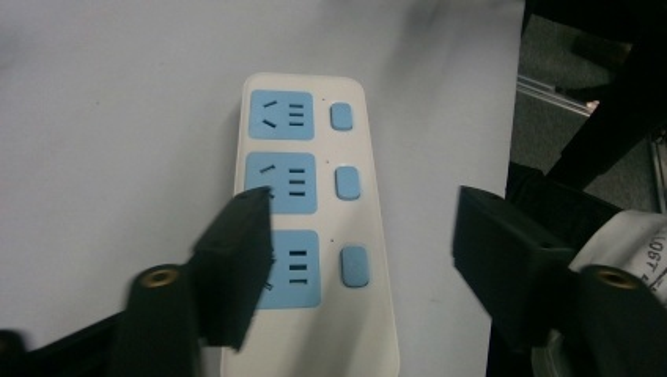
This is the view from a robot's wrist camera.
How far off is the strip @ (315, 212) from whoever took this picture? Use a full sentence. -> In this image, the depth of the strip @ (315, 212) is roughly 0.160 m.
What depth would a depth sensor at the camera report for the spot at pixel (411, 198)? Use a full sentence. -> The camera is separated from the spot at pixel (411, 198) by 0.206 m.
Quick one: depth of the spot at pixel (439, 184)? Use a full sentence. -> From the viewpoint of this photo, the spot at pixel (439, 184) is 0.213 m away.
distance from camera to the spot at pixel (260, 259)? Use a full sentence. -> Seen from the camera, the spot at pixel (260, 259) lies at a depth of 0.085 m.
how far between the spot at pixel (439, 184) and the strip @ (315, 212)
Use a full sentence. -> The estimated distance from the strip @ (315, 212) to the spot at pixel (439, 184) is 0.092 m.
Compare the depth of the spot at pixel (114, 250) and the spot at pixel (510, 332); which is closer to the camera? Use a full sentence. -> The nearer to the camera, of the spot at pixel (114, 250) and the spot at pixel (510, 332), is the spot at pixel (510, 332).
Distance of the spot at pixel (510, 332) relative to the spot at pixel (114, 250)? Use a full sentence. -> Taking depth into account, the spot at pixel (114, 250) and the spot at pixel (510, 332) are 0.178 m apart.
